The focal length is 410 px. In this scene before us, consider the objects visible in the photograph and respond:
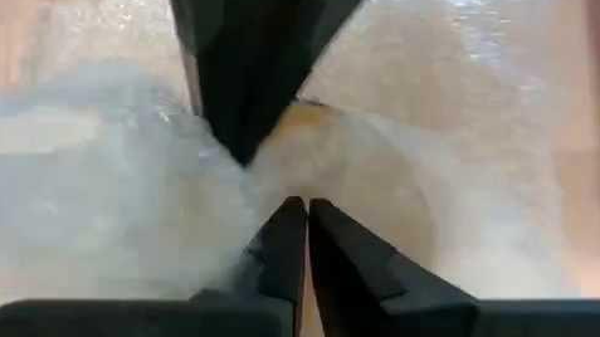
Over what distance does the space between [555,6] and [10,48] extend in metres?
0.279

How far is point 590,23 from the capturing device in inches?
8.56

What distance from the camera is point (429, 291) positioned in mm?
62

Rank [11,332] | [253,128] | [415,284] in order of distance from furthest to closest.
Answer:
1. [253,128]
2. [415,284]
3. [11,332]

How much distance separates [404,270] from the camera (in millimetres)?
68

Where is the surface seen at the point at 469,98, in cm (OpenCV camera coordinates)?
(8.4, -3.5, 20.5)

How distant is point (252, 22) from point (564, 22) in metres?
0.212

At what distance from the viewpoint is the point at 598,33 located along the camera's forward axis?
217 millimetres

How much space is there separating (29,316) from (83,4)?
20.5 cm

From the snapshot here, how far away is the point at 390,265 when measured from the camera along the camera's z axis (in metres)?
0.070

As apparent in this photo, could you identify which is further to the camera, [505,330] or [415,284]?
[415,284]

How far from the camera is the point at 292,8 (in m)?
0.073

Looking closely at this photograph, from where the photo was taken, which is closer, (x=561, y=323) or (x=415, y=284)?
(x=561, y=323)

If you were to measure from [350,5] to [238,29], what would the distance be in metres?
0.022

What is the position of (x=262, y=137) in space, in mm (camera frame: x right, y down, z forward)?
(-9, -7, 91)

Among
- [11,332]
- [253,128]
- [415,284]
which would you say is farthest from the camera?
[253,128]

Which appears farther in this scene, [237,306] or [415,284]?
[415,284]

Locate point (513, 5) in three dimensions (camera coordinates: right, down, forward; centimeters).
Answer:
(11.1, -8.5, 21.4)

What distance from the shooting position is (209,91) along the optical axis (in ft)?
0.273

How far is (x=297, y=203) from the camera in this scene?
0.103m

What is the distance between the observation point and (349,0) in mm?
76

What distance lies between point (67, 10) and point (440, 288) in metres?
0.212

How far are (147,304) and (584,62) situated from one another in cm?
25.0
